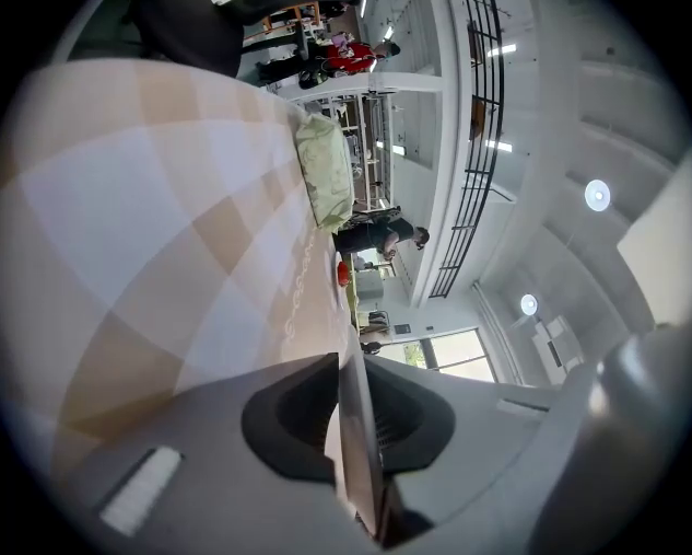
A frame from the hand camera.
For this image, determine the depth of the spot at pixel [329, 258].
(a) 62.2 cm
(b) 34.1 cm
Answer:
(b)
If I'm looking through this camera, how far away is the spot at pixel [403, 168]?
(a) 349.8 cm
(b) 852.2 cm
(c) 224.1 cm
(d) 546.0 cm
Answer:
(a)
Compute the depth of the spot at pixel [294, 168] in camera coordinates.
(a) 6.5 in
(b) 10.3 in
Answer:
(a)
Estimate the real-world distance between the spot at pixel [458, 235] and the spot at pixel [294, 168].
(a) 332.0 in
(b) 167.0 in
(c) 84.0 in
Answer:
(b)
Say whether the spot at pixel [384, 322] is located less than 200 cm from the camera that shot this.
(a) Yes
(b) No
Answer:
(b)
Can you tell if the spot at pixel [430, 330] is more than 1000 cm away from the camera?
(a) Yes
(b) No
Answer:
(b)
